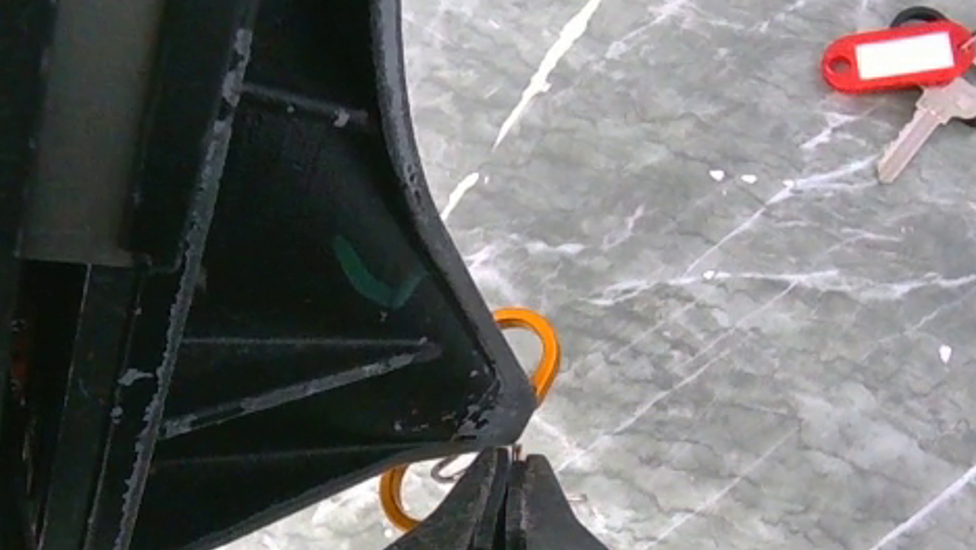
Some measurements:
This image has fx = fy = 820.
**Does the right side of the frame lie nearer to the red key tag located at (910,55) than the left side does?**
Yes

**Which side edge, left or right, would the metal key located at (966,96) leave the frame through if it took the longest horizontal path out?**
Left

